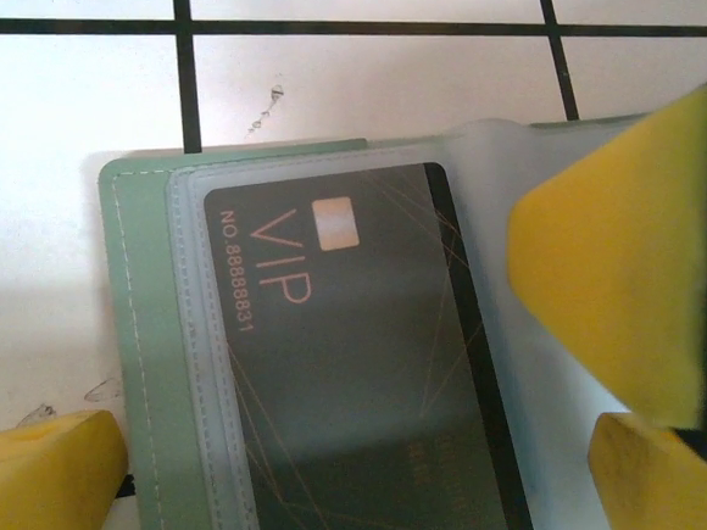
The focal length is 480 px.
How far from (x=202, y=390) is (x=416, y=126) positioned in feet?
0.259

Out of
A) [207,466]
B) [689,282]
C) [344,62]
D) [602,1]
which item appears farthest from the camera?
[602,1]

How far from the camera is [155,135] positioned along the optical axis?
0.107m

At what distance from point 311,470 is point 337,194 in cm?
5.6

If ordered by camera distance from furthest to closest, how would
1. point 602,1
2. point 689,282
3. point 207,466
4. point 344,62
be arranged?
point 602,1
point 344,62
point 207,466
point 689,282

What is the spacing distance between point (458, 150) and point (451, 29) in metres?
0.039

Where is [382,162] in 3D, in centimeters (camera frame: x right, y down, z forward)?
(0.6, -2.3, 10.8)

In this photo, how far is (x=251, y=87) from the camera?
0.113 meters

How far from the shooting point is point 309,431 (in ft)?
0.306

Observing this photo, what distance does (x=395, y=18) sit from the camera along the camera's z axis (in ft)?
0.410

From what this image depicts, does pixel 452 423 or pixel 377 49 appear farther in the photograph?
pixel 377 49

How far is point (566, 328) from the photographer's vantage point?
64mm

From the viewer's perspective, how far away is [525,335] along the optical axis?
10.8cm

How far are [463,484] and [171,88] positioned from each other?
0.107 metres

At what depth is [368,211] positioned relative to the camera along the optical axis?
104mm

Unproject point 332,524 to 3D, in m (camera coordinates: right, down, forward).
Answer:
(-0.004, 0.049, 0.091)

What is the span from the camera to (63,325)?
96 mm

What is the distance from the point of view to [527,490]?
10.2cm

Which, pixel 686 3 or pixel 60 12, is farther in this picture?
pixel 686 3

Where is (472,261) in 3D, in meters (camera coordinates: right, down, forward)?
(0.026, -0.001, 0.108)

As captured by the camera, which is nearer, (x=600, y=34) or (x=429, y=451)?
(x=429, y=451)

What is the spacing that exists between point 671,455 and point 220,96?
0.366 feet
